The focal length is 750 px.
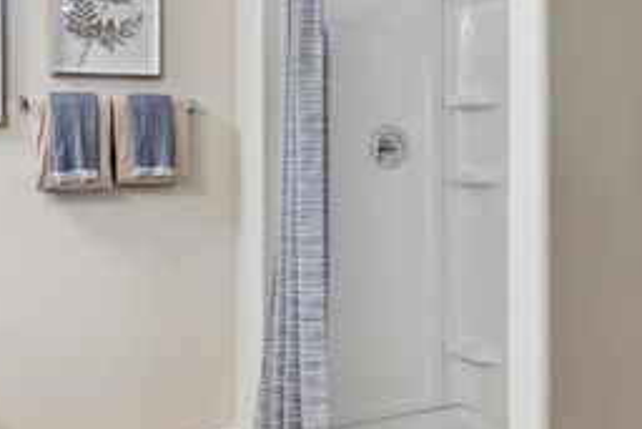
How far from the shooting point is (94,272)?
9.56ft

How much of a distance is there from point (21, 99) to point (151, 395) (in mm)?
1237

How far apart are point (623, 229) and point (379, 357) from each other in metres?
1.77

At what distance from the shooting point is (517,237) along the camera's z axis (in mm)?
1477

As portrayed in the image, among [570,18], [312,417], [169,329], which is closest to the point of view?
[570,18]

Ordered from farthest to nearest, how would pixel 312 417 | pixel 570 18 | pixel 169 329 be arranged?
pixel 169 329 > pixel 312 417 > pixel 570 18

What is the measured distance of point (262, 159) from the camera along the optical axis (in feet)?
9.35

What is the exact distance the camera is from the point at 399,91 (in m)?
3.08

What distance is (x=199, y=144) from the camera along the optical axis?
3.04 m

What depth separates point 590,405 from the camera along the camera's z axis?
150cm

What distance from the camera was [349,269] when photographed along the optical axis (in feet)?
10.0

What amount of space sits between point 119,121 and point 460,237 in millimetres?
1483

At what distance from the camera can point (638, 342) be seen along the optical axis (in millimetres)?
1532

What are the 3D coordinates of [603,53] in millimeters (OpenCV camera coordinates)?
(561, -320, 1440)

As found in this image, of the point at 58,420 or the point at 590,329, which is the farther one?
the point at 58,420

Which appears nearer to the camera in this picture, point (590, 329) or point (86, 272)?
point (590, 329)

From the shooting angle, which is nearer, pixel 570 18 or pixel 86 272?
pixel 570 18

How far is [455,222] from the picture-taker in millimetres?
3236

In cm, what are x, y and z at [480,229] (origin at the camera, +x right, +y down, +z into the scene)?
(68, 6, 316)

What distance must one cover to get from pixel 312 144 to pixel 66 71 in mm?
980

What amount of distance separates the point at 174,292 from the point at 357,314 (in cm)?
73

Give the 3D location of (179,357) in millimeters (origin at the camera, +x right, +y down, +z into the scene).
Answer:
(-555, 556, 3085)

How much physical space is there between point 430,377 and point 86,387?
4.51ft
